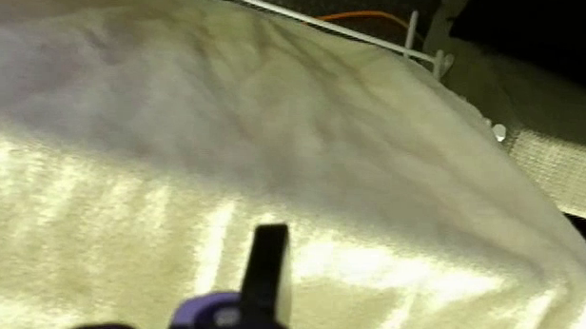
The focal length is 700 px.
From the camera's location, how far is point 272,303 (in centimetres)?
12.8

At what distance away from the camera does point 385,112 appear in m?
0.73

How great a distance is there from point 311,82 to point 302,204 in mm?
258

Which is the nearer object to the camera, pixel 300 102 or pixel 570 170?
pixel 300 102

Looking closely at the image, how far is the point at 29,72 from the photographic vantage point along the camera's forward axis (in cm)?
53.2

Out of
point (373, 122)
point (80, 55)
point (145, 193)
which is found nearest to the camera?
point (145, 193)

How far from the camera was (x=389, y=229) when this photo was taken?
1.589ft

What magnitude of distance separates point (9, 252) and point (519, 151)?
1.909 feet

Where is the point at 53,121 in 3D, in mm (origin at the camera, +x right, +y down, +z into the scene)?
(-157, -28, 477)

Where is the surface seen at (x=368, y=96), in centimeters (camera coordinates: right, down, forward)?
(8.3, -7.4, 75.8)

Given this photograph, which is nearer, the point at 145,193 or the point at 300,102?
the point at 145,193

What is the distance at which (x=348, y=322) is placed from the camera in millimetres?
509

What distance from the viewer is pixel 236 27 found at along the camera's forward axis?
2.657ft

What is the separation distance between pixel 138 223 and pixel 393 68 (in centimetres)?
42.7

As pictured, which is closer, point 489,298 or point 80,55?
point 489,298

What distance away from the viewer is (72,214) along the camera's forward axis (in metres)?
0.47

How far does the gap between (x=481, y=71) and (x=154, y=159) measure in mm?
648

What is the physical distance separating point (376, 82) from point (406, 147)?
168mm

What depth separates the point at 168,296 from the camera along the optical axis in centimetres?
49.3

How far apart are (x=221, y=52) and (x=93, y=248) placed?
12.18 inches

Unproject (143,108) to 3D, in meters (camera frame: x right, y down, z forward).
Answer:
(-0.112, -0.042, 0.538)

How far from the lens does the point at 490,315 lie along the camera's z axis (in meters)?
0.50

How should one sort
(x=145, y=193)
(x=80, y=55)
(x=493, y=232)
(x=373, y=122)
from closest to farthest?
1. (x=145, y=193)
2. (x=493, y=232)
3. (x=80, y=55)
4. (x=373, y=122)
